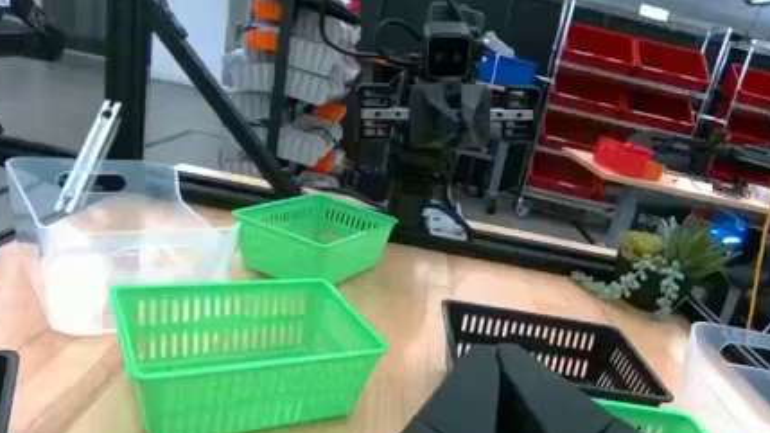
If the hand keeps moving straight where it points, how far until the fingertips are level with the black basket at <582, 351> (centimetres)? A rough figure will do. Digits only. 34
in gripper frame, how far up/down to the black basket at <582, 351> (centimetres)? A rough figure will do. down: 18
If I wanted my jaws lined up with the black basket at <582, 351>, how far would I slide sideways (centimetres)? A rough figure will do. right: 11
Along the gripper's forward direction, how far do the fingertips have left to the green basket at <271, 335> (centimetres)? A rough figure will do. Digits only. 29
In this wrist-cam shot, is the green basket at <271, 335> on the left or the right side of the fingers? left
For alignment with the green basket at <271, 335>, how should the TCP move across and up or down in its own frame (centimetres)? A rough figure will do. left: 13 / down: 14
